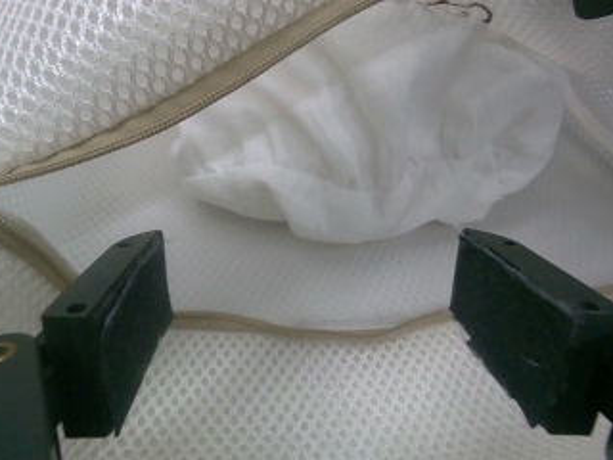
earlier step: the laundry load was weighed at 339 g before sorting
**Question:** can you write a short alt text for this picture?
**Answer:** a gripper's two jaws reaching toward an open mesh bag with some bunched-up fabric inside.

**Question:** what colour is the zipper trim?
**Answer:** the zipper trim is tan or beige.

**Question:** Need the farther of the spot at pixel x=154, y=181 and the crumpled white cloth at x=372, y=152 from the camera.
**Answer:** The spot at pixel x=154, y=181

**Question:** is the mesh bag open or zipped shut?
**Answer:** it's open, with the zipper edges spread apart.

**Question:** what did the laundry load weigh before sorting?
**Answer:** 339 g

**Question:** Is the spot at pixel x=567, y=138 nearer the camera than the spot at pixel x=148, y=395, or is it the reverse?
**Answer:** The spot at pixel x=148, y=395

**Question:** Tell me the distance from the viewpoint to the spot at pixel x=152, y=152. Don't use digits.
**Answer:** Twenty-one centimetres

**Question:** What is the distance between the camera and the spot at pixel x=267, y=242? Don't use digits.
**Answer:** Eighteen centimetres

